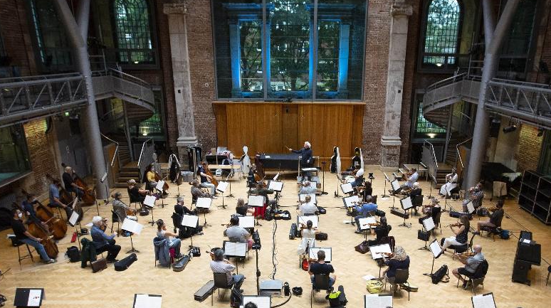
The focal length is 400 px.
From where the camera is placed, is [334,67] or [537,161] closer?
[537,161]

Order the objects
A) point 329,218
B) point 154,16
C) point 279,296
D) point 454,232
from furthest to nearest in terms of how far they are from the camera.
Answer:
point 154,16
point 329,218
point 454,232
point 279,296

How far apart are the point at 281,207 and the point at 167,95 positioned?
8743 mm

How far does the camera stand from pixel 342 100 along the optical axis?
19.3 m

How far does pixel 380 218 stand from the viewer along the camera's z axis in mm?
12023

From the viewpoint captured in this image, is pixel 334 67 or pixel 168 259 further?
pixel 334 67

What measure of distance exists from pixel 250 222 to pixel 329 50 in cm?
1116

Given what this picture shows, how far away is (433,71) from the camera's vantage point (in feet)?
62.2

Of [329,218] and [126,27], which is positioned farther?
[126,27]

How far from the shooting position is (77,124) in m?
17.7

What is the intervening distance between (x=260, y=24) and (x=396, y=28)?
6.28 m

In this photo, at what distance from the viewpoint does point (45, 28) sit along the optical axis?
16.5 meters

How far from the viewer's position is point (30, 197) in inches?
479

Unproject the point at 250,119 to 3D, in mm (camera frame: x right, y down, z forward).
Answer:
(-1181, -1666, 19534)

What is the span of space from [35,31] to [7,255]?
8535 millimetres

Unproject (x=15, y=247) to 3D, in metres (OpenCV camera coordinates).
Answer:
(-7.72, 2.82, 12.22)

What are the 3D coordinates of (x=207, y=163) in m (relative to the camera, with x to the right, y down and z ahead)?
(-3.14, 0.46, 18.85)

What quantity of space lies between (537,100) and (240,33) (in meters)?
12.6

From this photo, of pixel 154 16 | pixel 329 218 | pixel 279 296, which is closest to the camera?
pixel 279 296

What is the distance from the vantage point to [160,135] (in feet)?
69.6

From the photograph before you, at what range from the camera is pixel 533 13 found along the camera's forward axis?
15.3 metres

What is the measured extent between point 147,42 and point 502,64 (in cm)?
1614

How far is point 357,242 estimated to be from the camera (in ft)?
39.9
